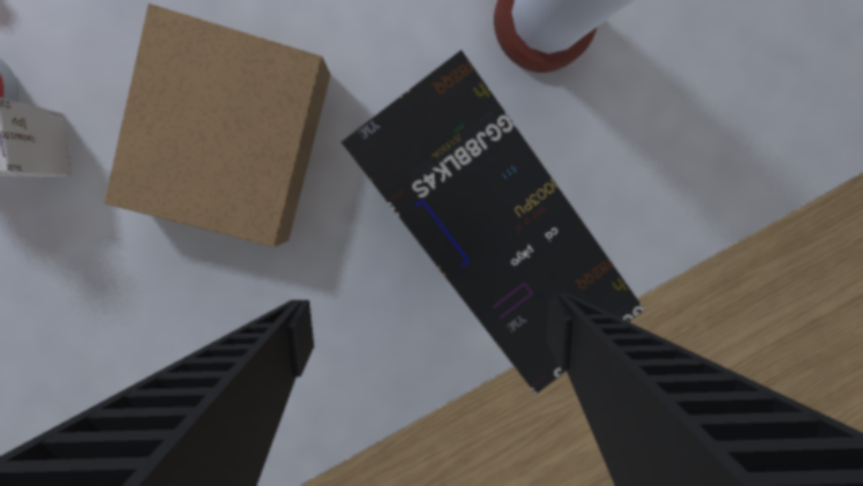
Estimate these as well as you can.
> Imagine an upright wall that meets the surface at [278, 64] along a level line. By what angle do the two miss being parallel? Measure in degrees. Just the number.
90
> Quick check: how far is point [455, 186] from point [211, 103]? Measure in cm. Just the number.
26.2
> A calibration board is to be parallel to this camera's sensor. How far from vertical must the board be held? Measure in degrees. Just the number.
82
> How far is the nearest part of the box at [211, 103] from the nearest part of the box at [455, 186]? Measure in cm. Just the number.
5.3
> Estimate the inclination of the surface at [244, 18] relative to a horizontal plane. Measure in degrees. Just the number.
0
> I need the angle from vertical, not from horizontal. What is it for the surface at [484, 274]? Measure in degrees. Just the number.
90
